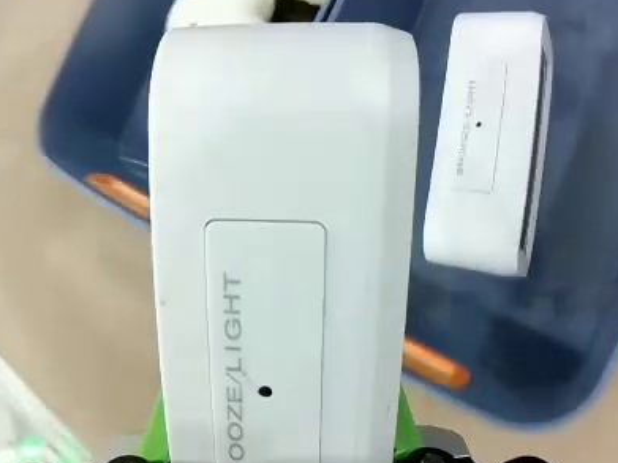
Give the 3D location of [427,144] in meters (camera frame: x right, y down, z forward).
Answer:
(0.075, -0.056, 0.357)

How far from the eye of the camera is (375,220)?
0.309 feet

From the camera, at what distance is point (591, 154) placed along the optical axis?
30.8 cm

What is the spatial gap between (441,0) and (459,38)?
0.098 meters

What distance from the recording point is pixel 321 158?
0.092 metres

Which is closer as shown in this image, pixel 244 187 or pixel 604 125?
pixel 244 187

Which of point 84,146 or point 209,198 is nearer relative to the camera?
point 209,198

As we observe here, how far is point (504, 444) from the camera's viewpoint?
1.045ft

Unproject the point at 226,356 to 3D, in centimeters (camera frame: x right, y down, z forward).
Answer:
(-1.5, 2.2, 10.0)

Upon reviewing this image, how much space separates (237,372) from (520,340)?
25.8 cm

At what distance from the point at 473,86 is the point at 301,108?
20.3 centimetres

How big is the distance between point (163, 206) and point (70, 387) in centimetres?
45.4

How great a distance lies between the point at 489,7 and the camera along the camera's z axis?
0.344 meters

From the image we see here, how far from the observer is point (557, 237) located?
0.313 m

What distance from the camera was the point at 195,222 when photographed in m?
0.095

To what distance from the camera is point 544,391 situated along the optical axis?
0.280m

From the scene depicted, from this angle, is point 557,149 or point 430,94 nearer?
point 557,149
